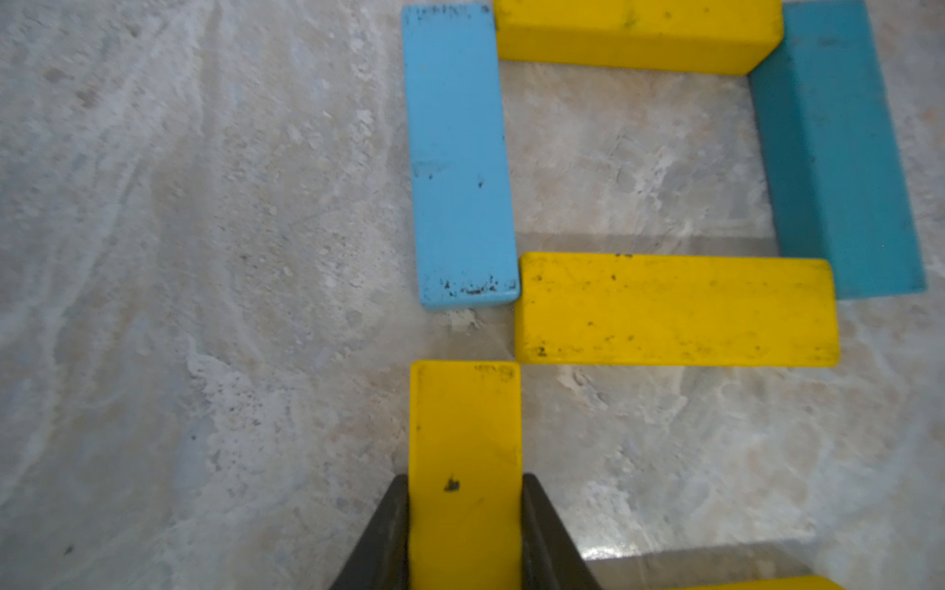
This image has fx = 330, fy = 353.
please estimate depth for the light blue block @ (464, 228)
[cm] 9.4 centimeters
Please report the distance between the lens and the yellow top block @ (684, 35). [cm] 10.2 centimeters
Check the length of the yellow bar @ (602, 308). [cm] 9.2 centimeters
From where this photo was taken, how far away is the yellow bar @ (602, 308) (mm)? 93 millimeters
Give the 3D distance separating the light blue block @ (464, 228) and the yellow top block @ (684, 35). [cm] 9.0 centimeters
